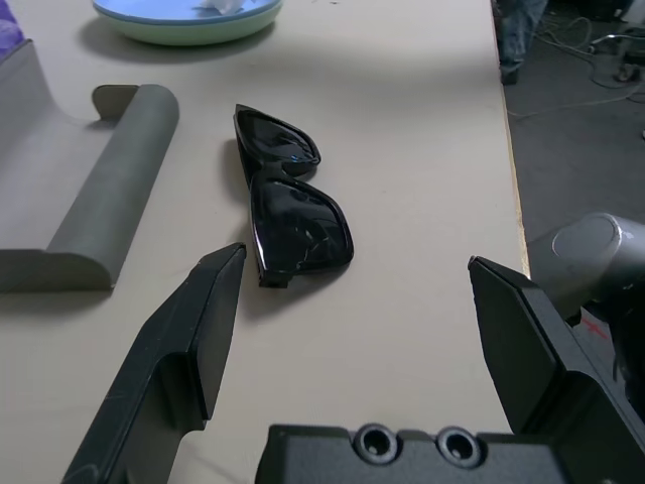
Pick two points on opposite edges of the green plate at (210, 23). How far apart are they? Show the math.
True size ≈ 15.1 cm
Edge pixels: (110, 23), (272, 23)
Size in pixels = 272 - 110 = 162 px
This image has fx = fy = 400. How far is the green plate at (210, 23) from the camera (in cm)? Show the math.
Distance = focal length * true size / size in pixels = 400 * 15.1 / 162 = 37.3 cm
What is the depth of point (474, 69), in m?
0.368
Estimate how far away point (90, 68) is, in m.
0.347
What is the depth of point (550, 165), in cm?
148.4
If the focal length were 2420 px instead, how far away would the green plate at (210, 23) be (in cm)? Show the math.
Distance = focal length * true size / size in pixels = 2420 * 15.1 / 162 = 225.6 cm
